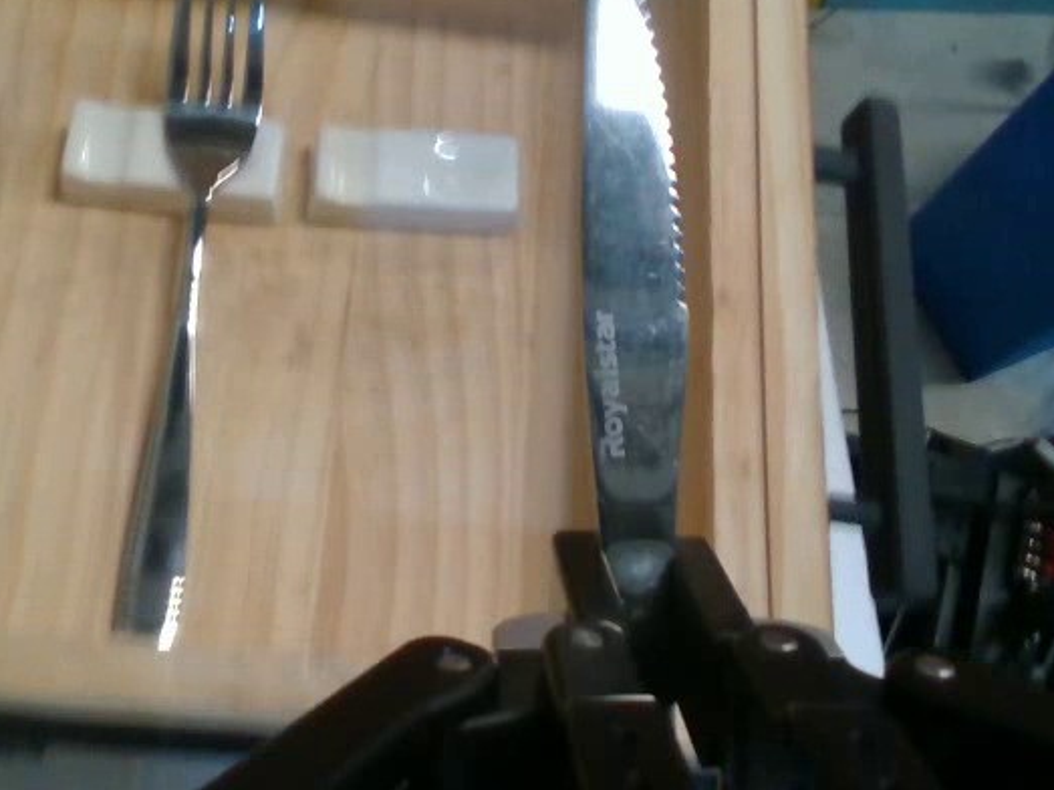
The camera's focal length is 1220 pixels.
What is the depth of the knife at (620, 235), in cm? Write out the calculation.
Physical size ≈ 1.4 cm
Edge pixels: (582, 236), (679, 234)
Apparent size = √((679 − 582)² + (236 − 234)²) = 97 px
Distance from the camera = focal length × physical size ÷ apparent size = 1220 × 1.4 ÷ 97 = 17.6 cm
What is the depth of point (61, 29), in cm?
45.8
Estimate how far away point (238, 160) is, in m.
0.427
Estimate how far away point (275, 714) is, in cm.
28.8
